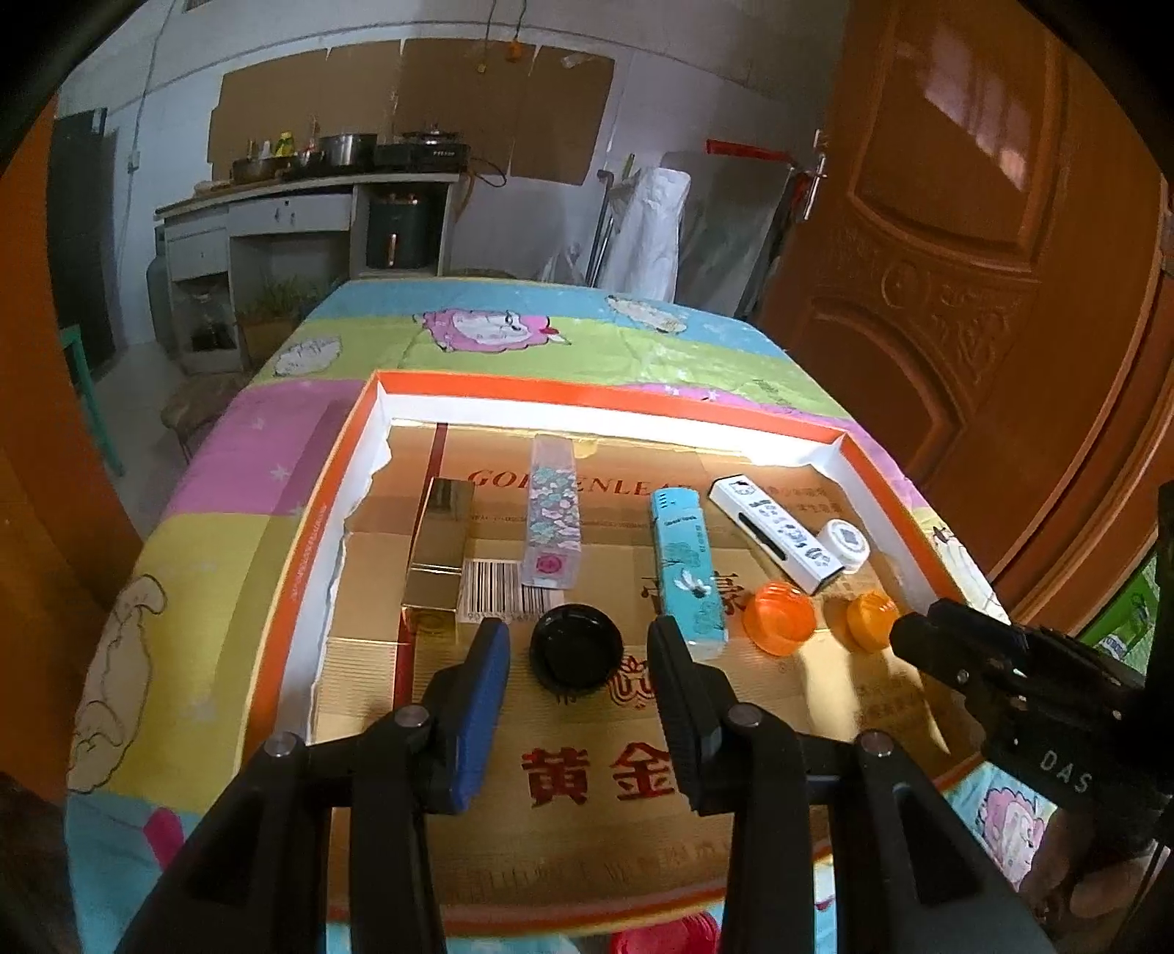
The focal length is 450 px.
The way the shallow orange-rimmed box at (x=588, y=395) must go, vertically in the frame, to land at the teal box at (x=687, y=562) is down.
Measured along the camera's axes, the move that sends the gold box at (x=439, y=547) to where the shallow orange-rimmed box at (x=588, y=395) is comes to 52 mm to the right, 74 mm up and 88 mm forward.
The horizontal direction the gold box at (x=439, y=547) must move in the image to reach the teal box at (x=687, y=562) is right.
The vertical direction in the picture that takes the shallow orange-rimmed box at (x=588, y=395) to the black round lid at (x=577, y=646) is down.
